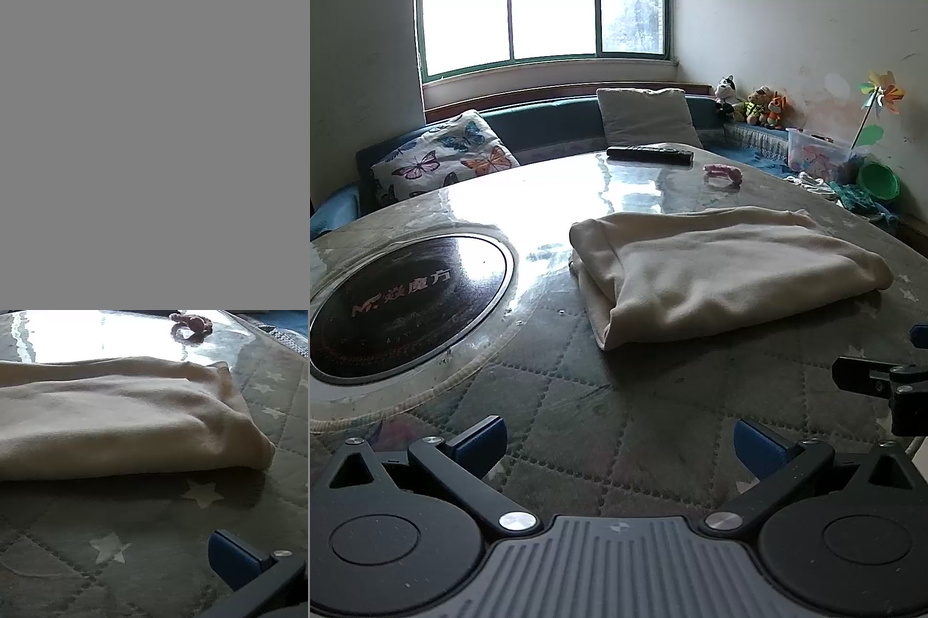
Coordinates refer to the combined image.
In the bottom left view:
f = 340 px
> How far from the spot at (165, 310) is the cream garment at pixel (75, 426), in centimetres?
Somewhere around 44.4cm.
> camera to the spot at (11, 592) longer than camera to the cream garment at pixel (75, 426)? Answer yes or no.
No.
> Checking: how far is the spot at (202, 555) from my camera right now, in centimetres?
I'd say 18.0cm.
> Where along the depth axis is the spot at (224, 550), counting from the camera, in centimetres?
Around 12.0cm.
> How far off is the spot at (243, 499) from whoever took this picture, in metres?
0.213m, roughly.
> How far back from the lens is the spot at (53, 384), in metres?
Somewhere near 0.281m.
